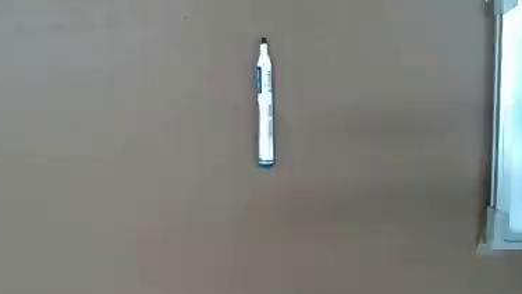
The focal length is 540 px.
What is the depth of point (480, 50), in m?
0.56
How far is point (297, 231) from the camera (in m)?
0.60
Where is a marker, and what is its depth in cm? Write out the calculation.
Position in the image: (263, 64)
Opposite edges: (264, 38), (266, 166)
Size in the image = sqrt((266 - 264)^2 + (166 - 38)^2) = 128 px
Physical size: about 13.5 cm
Distance from the camera = focal length * physical size / size in the image = 540 * 13.5 / 128 = 57.0 cm
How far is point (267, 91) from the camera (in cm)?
57.1
